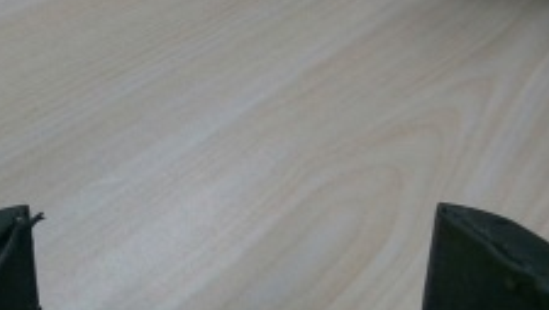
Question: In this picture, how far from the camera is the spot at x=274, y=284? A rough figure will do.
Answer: Approx. 15 cm

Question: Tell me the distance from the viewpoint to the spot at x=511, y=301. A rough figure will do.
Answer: Approx. 8 cm

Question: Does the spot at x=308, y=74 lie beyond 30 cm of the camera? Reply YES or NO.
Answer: NO

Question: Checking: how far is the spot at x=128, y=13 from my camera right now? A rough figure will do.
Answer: Approx. 20 cm

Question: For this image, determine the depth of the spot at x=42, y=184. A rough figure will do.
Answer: Approx. 14 cm

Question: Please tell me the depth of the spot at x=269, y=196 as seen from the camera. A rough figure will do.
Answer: Approx. 17 cm

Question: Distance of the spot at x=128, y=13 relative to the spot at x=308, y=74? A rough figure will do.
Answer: Approx. 7 cm

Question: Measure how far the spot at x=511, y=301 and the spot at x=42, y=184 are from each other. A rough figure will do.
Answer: Approx. 12 cm

